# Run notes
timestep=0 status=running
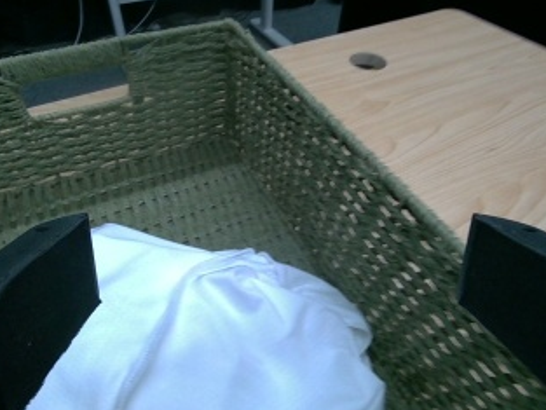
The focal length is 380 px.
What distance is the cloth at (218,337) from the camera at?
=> 20.3 cm
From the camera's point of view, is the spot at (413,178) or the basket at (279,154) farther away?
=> the spot at (413,178)
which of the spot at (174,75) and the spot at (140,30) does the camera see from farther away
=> the spot at (140,30)
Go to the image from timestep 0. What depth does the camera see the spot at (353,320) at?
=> 24.4 cm
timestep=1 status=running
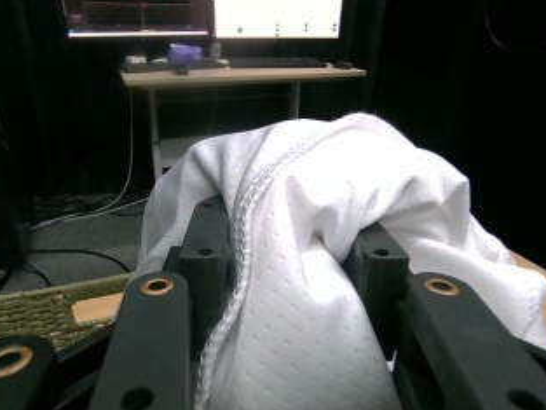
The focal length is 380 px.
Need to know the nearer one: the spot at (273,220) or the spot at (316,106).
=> the spot at (273,220)
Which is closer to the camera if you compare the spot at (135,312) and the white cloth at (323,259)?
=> the spot at (135,312)
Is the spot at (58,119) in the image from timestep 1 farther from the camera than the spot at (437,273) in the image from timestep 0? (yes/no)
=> yes
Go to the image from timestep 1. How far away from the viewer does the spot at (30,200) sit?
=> 166.8 cm
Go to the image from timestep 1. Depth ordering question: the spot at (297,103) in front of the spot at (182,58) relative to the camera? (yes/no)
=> no
